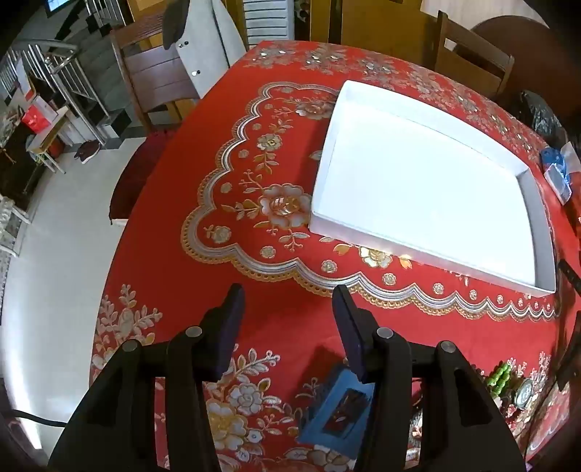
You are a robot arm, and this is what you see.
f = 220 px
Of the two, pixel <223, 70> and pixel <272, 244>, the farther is pixel <223, 70>.
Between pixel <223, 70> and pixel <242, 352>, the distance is 76.6 centimetres.
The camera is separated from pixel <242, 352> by 15.0 centimetres.
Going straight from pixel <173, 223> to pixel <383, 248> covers 18.8 centimetres.
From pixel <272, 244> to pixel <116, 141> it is 206.1 centimetres.
